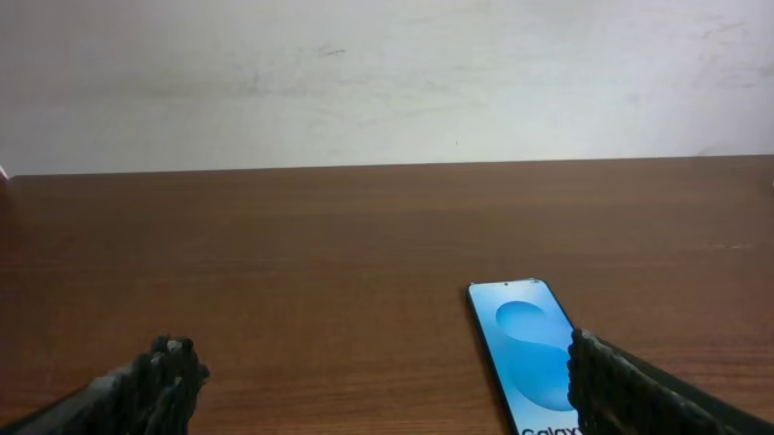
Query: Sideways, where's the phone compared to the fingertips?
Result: 11.4cm to the right to line up with the phone.
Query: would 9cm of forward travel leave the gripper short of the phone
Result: Yes.
